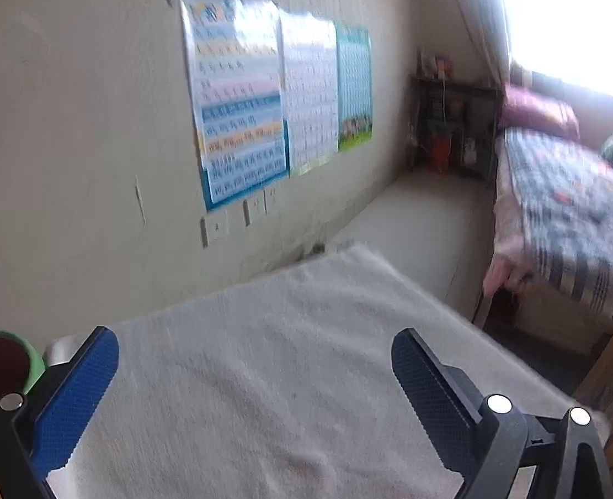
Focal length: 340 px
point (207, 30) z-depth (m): 0.69
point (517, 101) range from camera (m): 1.77
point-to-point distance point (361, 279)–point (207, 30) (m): 0.69
